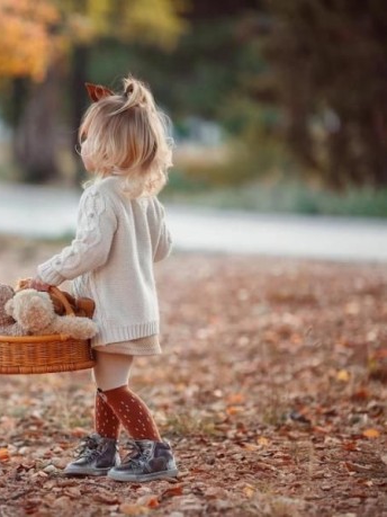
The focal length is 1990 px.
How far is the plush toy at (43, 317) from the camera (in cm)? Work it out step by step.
Edge pixels: (6, 313), (89, 318)
Real span: about 31.9 cm
Span in the image = sqrt((89 - 6)^2 + (318 - 313)^2) = 83 px
Distance = focal length * real span / span in the image = 1990 * 31.9 / 83 = 764.8 cm
